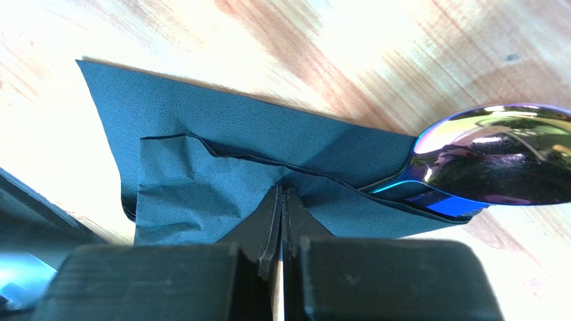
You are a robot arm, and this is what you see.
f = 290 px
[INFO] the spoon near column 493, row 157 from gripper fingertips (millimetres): 92
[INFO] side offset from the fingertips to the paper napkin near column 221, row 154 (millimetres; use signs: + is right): -30
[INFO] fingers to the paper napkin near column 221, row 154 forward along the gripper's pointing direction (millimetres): 14
